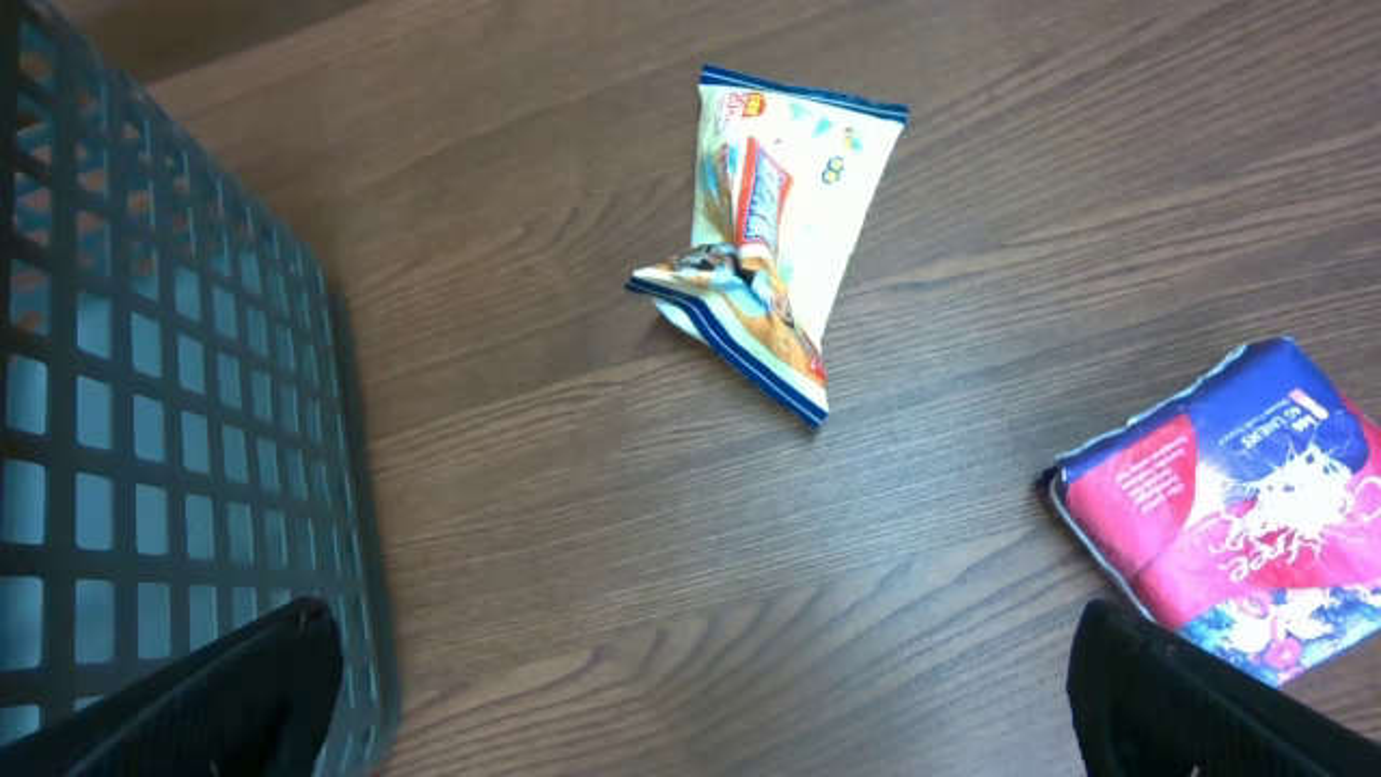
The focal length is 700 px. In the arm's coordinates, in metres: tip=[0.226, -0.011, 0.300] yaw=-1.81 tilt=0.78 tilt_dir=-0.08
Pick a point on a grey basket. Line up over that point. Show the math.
Grey basket: pixel (188, 506)
Going straight down, the gripper lands at: (775, 620)
Gap right in the picture ~ -0.221 m
Gap up in the picture ~ 0.042 m
Picture right, in the arm's axes = (cos(yaw), sin(yaw)) = (cos(-1.81), sin(-1.81)) = (-0.237, -0.972)
Picture up, in the arm's axes = (-sin(yaw), cos(yaw)) = (0.972, -0.237)
Move = gap right * picture right + gap up * picture up = -0.221 * (-0.237, -0.972) + 0.042 * (0.972, -0.237) = (0.093, 0.205) m
Goal = tip + move = (0.226, -0.011) + (0.093, 0.205) = (0.319, 0.194) m
Distance to move = sqrt(0.093**2 + 0.205**2) = 0.225 m
Lined up before the move (within 0.02 m)? 0.225 >= 0.02, so no
